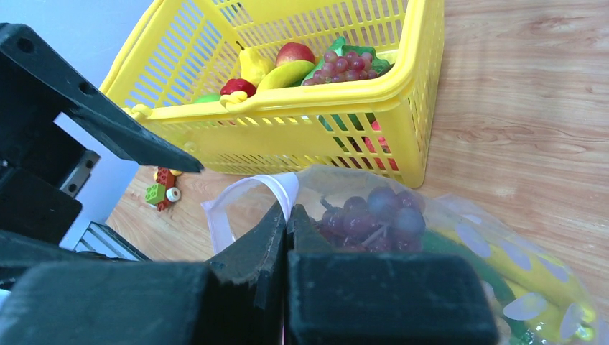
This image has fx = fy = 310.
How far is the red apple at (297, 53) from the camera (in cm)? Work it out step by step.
Real size ≈ 6.2 cm
Endpoints: (277, 55), (311, 52)
Size in pixels = √((311 − 277)² + (55 − 52)²) = 34 px
Depth = focal length × real size ÷ size in pixels = 310 × 6.2 ÷ 34 = 56.5 cm
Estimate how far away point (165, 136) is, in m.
0.414
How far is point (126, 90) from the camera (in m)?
0.462
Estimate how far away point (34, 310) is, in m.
0.031
